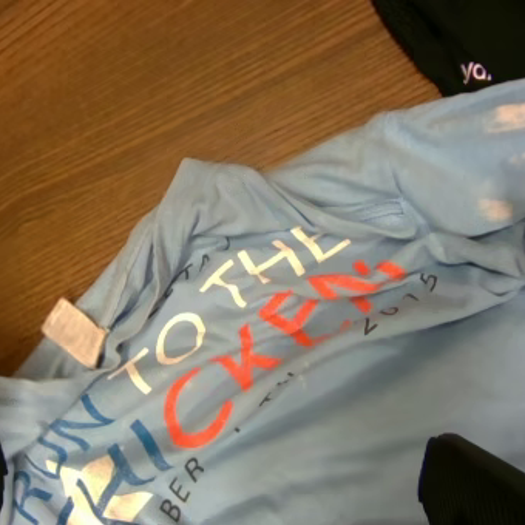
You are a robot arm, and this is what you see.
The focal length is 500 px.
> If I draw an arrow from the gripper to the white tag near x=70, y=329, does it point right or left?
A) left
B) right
A) left
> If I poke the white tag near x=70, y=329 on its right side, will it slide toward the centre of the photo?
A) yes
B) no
B) no
